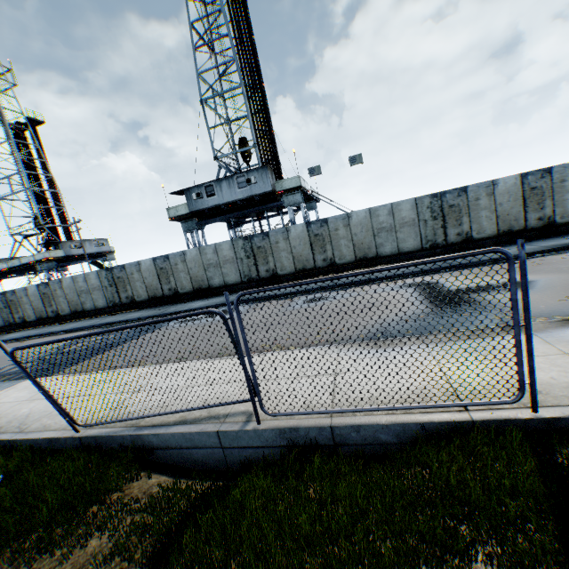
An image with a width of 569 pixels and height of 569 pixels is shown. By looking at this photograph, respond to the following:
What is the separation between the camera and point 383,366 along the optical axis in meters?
5.51

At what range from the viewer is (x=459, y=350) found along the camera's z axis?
5488mm

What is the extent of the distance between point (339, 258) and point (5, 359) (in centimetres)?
1859

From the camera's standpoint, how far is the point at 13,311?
78.1ft

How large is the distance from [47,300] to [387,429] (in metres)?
27.7

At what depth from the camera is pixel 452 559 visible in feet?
7.67

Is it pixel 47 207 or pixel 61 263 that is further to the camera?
pixel 47 207

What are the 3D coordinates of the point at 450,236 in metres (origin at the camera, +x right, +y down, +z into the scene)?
(9.02, -2.59, 15.47)

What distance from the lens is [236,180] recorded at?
2100cm

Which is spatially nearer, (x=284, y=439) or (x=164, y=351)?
(x=284, y=439)

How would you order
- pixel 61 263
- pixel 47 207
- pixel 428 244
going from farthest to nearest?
pixel 47 207 > pixel 61 263 > pixel 428 244

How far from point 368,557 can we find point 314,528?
0.59 meters

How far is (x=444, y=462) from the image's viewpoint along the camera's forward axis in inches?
121

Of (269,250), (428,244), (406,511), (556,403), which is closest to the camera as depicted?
(406,511)

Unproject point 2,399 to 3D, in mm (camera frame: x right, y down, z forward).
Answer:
(-8248, 3364, 8312)

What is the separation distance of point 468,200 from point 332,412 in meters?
15.3

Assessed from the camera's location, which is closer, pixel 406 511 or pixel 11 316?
pixel 406 511

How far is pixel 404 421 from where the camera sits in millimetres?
3945

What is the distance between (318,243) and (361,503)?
1495 cm

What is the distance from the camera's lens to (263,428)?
176 inches

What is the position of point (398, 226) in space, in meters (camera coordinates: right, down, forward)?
(6.39, -3.26, 15.92)

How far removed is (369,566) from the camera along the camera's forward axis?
94.4 inches

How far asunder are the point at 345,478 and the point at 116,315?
21307 mm
